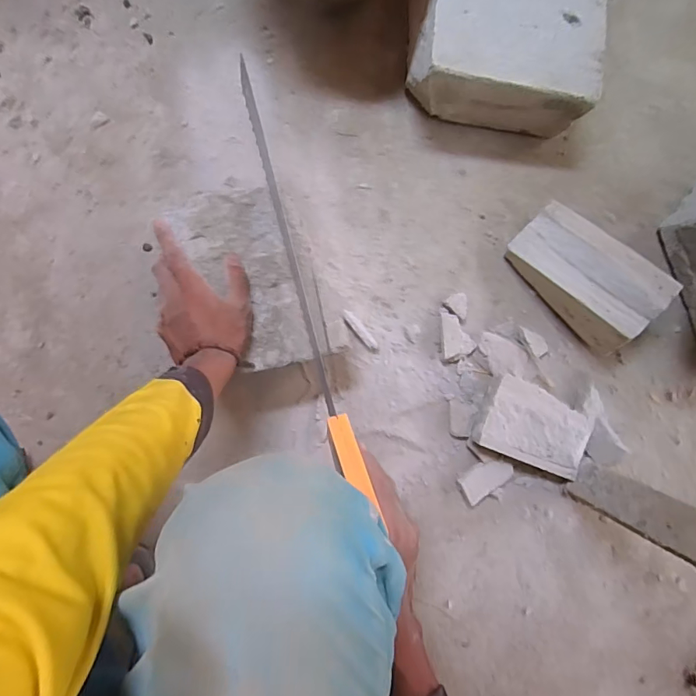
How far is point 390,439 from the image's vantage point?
0.611 m

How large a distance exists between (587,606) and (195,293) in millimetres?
691

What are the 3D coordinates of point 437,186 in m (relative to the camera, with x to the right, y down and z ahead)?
(0.124, -0.225, 0.623)

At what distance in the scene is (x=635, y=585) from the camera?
66.8 cm

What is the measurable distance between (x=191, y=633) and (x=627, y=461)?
671 mm

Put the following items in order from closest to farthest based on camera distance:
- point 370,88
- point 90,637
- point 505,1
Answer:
1. point 90,637
2. point 505,1
3. point 370,88

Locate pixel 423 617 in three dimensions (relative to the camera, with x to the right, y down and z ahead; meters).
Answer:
(0.106, 0.376, 0.624)

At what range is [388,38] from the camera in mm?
619

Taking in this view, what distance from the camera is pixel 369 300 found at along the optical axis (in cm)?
61.4

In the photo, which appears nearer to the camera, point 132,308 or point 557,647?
point 132,308

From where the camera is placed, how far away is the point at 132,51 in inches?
22.34

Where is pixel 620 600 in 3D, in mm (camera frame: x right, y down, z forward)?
(404, 375, 665)

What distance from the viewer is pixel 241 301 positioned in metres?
0.469

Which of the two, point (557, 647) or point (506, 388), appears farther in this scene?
point (557, 647)

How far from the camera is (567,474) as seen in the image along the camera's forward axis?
61.3 cm

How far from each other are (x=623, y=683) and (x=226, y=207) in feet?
2.850

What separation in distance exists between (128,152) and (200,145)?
9.0 cm

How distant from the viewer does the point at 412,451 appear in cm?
61.6

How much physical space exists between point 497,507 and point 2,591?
1.907 feet

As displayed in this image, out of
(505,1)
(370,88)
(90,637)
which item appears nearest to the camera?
(90,637)

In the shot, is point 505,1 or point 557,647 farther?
point 557,647

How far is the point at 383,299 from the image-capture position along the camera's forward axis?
0.622m

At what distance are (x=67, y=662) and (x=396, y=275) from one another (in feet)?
1.709
